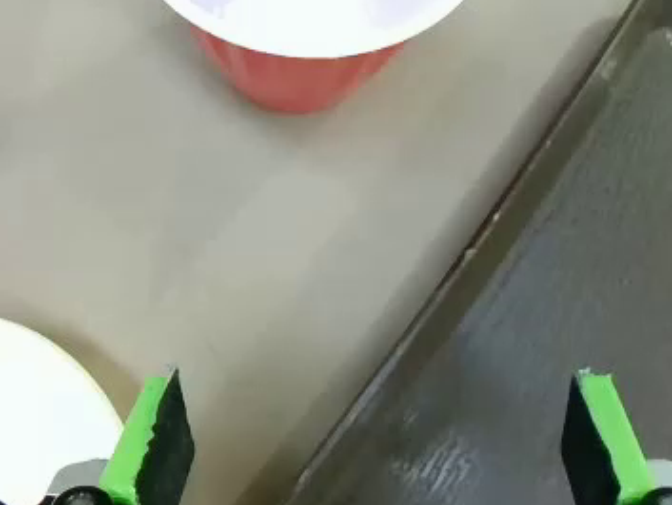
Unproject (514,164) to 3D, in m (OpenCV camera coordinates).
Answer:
(0.070, -0.034, 0.263)

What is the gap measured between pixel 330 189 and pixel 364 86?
0.139 ft

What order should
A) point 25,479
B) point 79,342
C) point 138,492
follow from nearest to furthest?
point 138,492, point 25,479, point 79,342

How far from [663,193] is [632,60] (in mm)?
59

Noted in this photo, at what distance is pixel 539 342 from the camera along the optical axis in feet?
0.834

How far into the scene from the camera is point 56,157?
9.77 inches

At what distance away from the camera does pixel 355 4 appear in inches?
10.12

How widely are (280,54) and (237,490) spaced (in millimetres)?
163

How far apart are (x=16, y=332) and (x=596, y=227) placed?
0.698 ft

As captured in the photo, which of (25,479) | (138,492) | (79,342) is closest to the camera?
(138,492)

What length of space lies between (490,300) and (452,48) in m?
0.100

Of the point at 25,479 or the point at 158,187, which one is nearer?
the point at 25,479

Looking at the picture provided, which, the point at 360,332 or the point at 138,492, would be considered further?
the point at 360,332

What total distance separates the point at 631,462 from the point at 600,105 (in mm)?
193

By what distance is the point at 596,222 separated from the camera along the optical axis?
0.853 feet

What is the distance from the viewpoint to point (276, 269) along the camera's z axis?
252 mm

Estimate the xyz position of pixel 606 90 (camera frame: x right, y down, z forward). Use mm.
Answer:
(111, -65, 263)

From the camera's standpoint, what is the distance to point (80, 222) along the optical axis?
24.7 cm

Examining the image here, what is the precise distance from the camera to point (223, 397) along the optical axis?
9.70 inches

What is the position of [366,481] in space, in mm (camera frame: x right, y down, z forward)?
(11, 84, 245)

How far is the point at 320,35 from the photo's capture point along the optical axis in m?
0.258

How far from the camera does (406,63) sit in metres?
0.262
